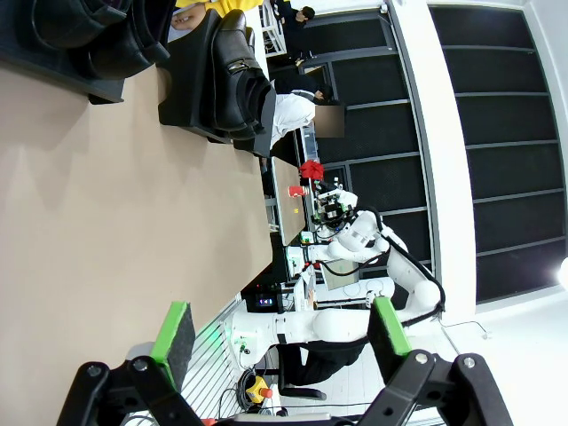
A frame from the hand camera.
Input: Distance of the surface at (143, 295) from the lens? Roughly is fine. Reply in plain English.
Output: It's about 17 inches away.
Input: What depth does the camera see the surface at (524, 213) at? Roughly is fine. Reply in plain English.
Output: Roughly 161 inches.
Input: i need the depth for the surface at (193, 280)
Roughly is fine. Reply in plain English.
Output: It's about 24 inches away.
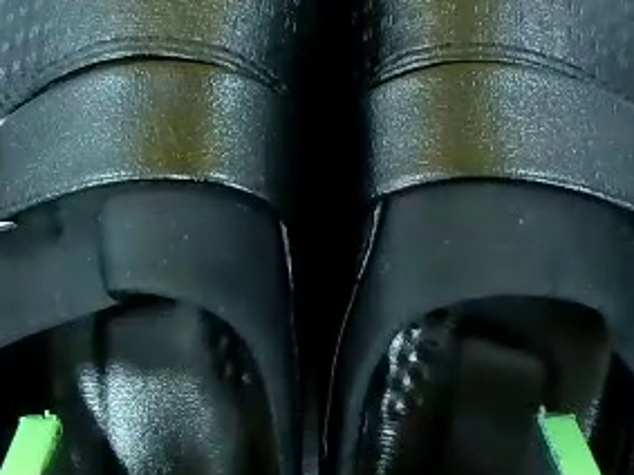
Input: Distance of the surface at (72, 469) from the lens? Roughly is fine. Reply in plain English.
Output: It's about 5 inches away.
Input: What depth does the camera see the surface at (200, 317) at? Roughly is fine. Reply in plain English.
Output: Roughly 4 inches.
Input: i need the depth for the surface at (272, 386)
Roughly is fine. Reply in plain English.
Output: It's about 5 inches away.
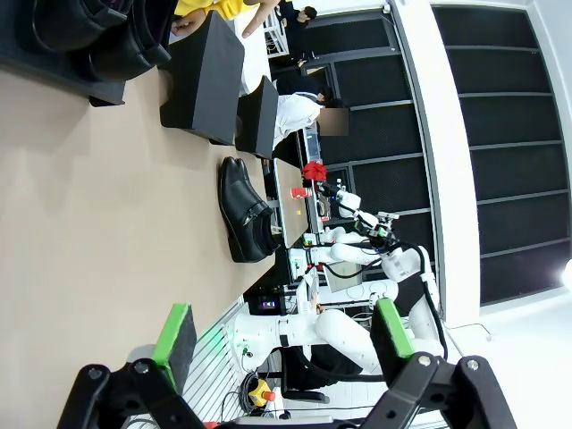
Input: Distance of the surface at (253, 79) from the lens? Roughly is fine. Reply in plain English.
Output: It's about 53 inches away.
Input: What depth does the camera see the surface at (425, 15) at? Roughly is fine. Reply in plain English.
Output: Roughly 163 inches.
Input: i need the depth for the surface at (386, 70)
Roughly is fine. Reply in plain English.
Output: It's about 186 inches away.
